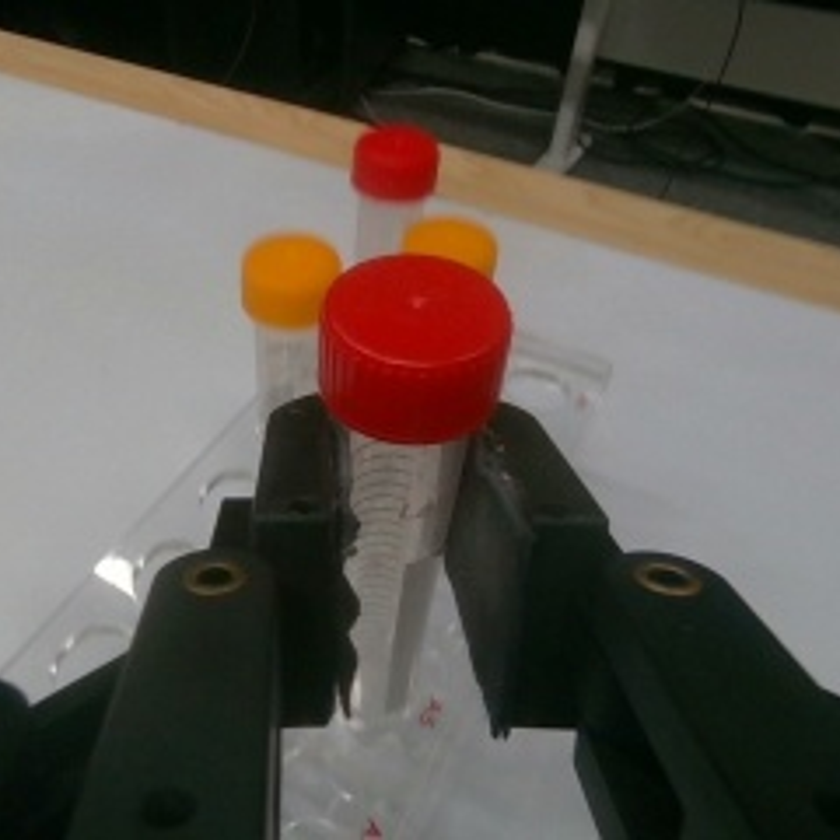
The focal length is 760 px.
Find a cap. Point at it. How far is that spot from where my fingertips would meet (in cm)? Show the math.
Where the fingertips would meet: at (380, 477), depth: about 11.2 cm
Cap: at (418, 320), depth: about 6.7 cm
Forward = object depth - fingertip depth = 6.7 - 11.2 = -4.5 cm
Right of the fingertips: about 0.0 cm
Down from the fingertips: about -1.7 cm
Straight-line distance = sqrt(forward^2 + right^2 + down^2) = sqrt((-4.5)^2 + 0.0^2 + (-1.7)^2) = 4.8 cm
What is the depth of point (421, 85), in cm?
201.0
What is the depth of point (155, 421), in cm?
29.0
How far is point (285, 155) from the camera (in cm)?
43.9
